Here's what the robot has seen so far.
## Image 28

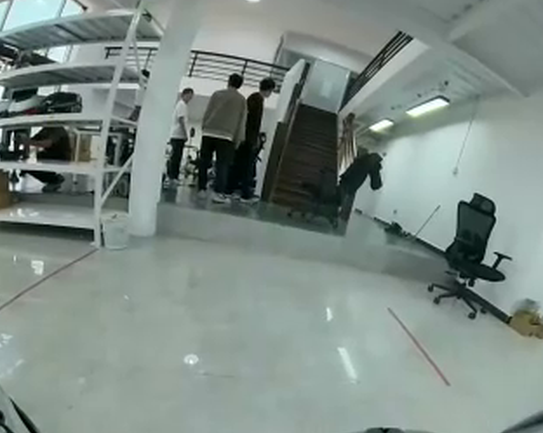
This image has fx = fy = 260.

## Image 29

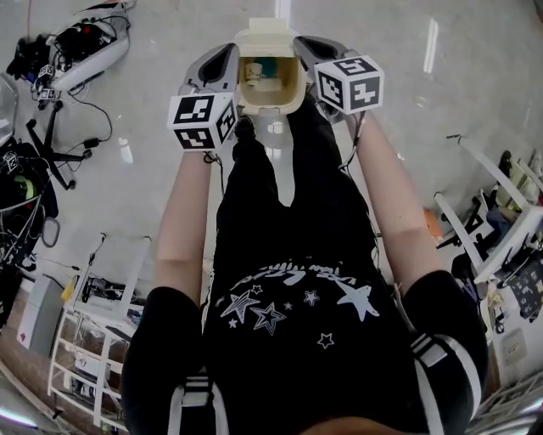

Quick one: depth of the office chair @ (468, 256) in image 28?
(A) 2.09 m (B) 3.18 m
A
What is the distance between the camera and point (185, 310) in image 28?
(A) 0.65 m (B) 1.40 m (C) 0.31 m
B
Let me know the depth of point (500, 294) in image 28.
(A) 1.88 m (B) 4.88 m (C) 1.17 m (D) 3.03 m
A
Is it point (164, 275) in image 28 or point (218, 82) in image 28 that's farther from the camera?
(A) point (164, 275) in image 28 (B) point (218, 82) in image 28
B
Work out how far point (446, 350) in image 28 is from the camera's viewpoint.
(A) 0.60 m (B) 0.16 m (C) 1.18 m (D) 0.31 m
C
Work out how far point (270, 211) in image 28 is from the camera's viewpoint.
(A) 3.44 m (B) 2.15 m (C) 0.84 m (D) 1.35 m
A
